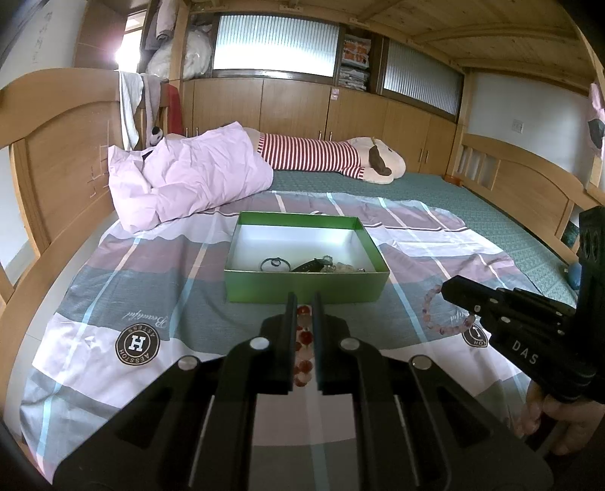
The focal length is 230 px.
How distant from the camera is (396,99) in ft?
4.07

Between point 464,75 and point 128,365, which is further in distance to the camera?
point 464,75

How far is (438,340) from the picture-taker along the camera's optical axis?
334mm

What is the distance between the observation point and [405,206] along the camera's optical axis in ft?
2.77

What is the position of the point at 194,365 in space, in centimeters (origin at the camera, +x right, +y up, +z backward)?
(-3.7, -4.2, -6.4)

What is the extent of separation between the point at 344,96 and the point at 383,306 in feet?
4.04

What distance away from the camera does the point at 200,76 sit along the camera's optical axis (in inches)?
37.94

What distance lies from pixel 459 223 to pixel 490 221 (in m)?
0.35

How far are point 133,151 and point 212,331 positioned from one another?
2.130 feet

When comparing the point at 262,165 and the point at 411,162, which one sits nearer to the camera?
the point at 262,165

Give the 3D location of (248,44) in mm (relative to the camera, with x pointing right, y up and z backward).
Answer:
(-307, 1118, -949)

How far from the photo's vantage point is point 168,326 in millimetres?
307

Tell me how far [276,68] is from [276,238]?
1122mm

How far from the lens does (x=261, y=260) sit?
0.48 meters

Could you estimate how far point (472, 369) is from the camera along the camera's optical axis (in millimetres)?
271

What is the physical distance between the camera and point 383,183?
1068 millimetres

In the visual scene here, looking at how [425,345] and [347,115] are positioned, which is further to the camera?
[347,115]

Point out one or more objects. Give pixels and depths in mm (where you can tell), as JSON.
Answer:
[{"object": "green box", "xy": [302, 286], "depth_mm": 369}, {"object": "pink pillow", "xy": [188, 178], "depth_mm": 593}, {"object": "wooden rail", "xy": [522, 178]}, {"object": "long striped plush toy", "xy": [329, 159], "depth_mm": 1096}, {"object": "striped bedspread", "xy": [132, 301], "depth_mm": 327}]
